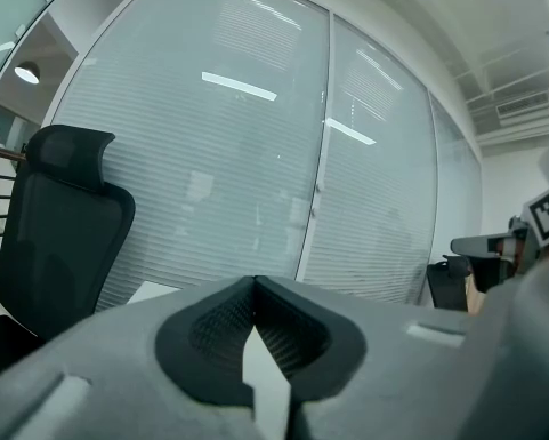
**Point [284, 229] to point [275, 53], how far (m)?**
Straight line: 0.747 meters.

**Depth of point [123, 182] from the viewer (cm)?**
Around 42.1 centimeters.

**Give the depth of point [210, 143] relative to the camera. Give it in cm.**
Roughly 50.4 centimeters.

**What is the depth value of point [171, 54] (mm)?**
I'd estimate 399 millimeters.

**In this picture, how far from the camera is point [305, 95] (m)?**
Roughly 0.603 meters from the viewpoint.

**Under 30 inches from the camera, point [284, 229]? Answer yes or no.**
Yes.

